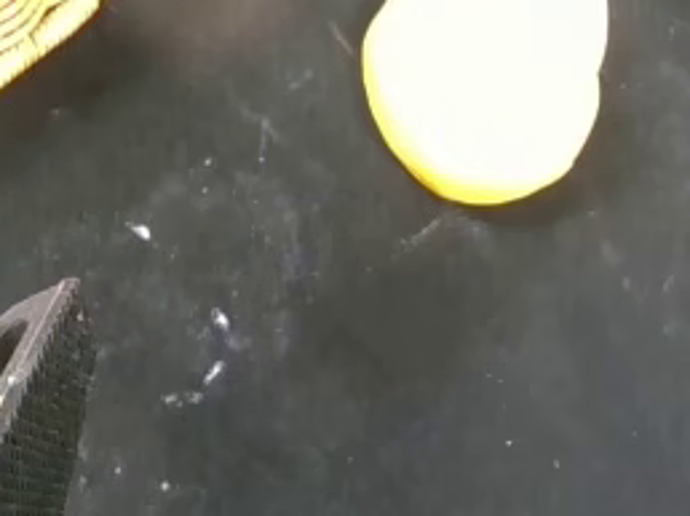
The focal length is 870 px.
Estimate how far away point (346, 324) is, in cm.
26.1
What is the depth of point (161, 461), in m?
0.243
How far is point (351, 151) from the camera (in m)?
0.278
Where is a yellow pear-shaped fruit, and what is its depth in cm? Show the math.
Pixel: (485, 38)
Edge pixels: (365, 78), (597, 78)
Apparent span = 597 - 365 = 232 px
Actual span ≈ 6.7 cm
Distance from the camera = focal length × actual span / apparent span = 870 × 6.7 / 232 = 25.1 cm
